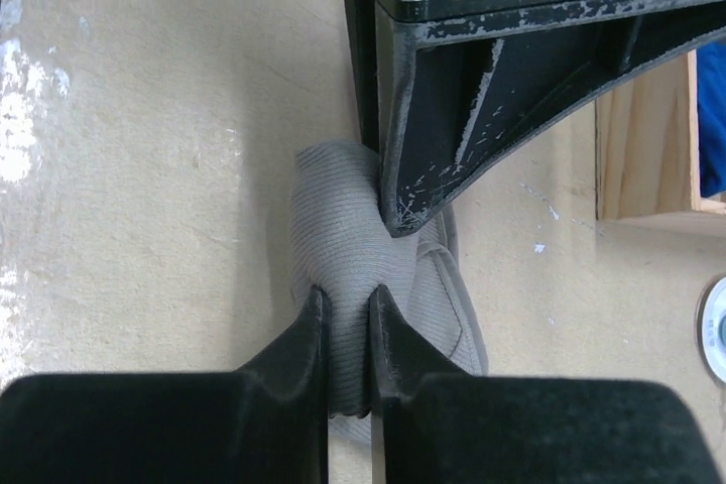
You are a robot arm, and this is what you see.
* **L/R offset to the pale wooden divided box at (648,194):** 5.8 in to the right
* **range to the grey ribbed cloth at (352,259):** 5.2 in
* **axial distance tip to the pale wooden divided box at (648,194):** 2.9 in
